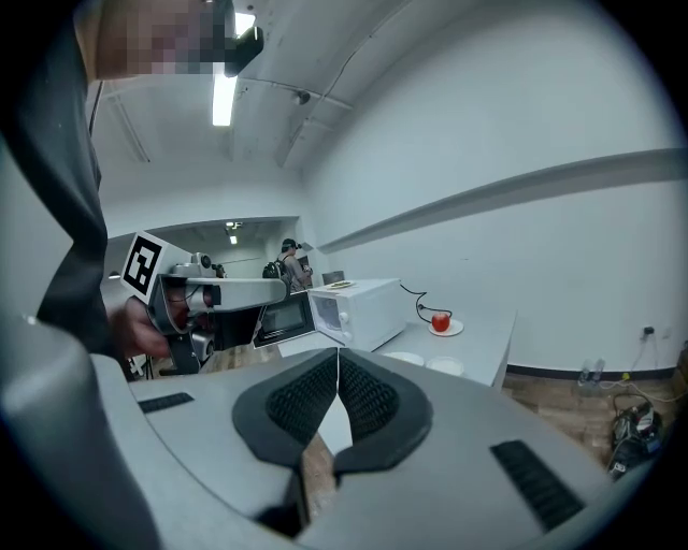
Question: distance from camera to the spot at (225, 146)? (Unit: metres)
Answer: Depth: 1.98 m.

Question: Depth estimate for the spot at (309, 182), please. (Unit: metres)
Answer: 2.76 m, roughly.

Question: is the spot at (253, 185) further away than 1 m from cam
True or false?
Answer: true

Question: distance camera the spot at (481, 370)
(Unit: metres)
Answer: It's about 0.34 m away.

